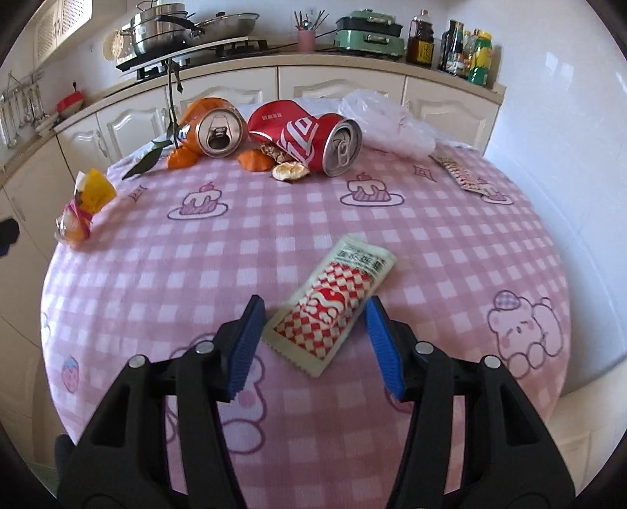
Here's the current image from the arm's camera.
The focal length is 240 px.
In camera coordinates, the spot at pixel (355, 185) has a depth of 20.9 cm.
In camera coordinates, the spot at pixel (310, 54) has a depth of 57.1 cm.
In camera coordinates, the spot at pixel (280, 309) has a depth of 12.4 cm.
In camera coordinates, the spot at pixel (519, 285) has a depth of 13.3 cm.
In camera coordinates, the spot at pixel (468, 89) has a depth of 60.1 cm.
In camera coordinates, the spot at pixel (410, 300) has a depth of 12.9 cm.
